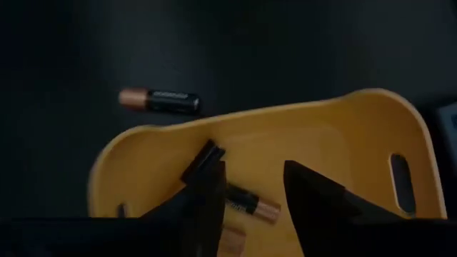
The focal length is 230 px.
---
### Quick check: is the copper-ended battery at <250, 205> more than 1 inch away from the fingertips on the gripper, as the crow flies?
Yes

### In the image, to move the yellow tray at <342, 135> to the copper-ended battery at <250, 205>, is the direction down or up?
Down

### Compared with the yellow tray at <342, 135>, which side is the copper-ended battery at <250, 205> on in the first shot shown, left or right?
Left

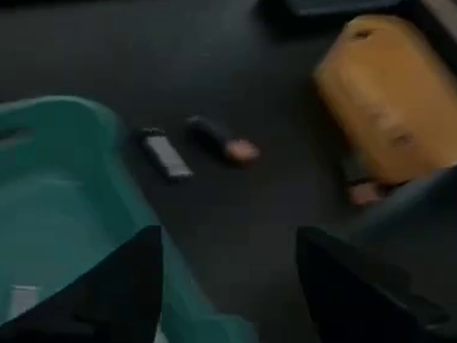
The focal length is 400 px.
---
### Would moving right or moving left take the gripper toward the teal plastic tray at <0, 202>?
Left

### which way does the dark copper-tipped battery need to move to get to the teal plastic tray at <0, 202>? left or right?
Left

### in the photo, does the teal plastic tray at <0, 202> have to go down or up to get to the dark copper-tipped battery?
Up

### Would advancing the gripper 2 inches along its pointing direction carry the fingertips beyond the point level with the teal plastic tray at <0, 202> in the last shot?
No

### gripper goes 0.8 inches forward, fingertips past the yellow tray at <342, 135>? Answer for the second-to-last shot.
No

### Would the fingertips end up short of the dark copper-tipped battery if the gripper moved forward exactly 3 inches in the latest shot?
Yes

